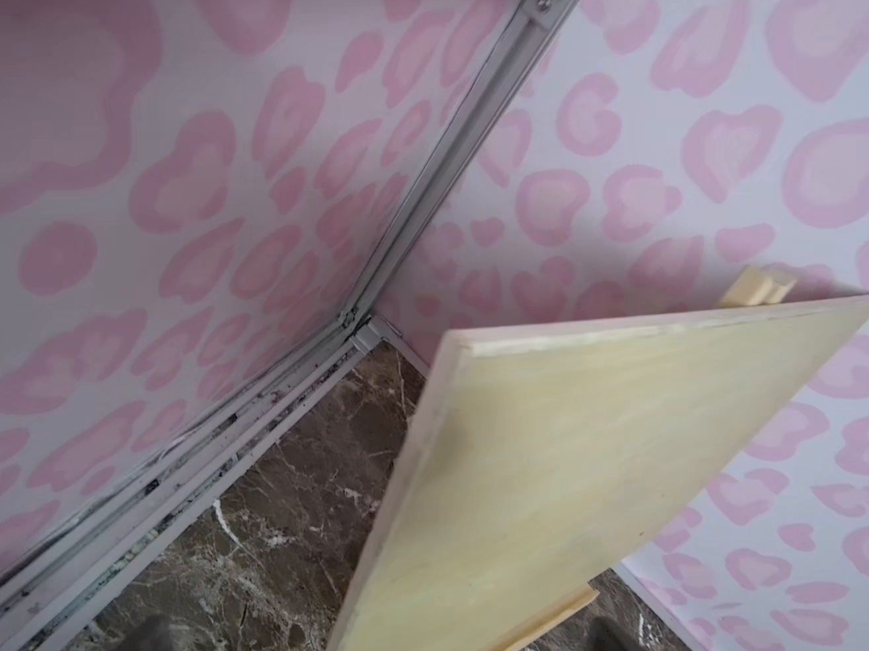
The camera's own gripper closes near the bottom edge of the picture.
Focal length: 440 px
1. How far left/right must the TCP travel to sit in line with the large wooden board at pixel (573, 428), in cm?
right by 7.7 centimetres
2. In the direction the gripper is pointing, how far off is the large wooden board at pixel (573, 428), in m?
0.085 metres
